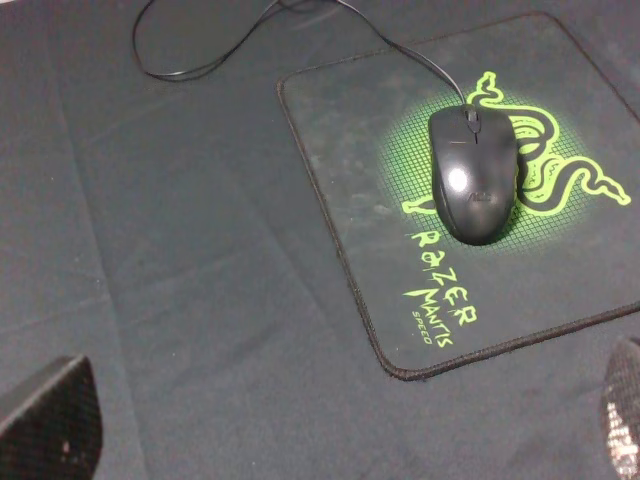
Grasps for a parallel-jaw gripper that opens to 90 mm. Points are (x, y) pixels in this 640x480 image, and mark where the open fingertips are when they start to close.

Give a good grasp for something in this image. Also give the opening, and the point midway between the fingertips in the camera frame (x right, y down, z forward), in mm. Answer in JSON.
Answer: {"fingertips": [[413, 180], [528, 175]], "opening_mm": 79, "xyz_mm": [101, -45, 422]}

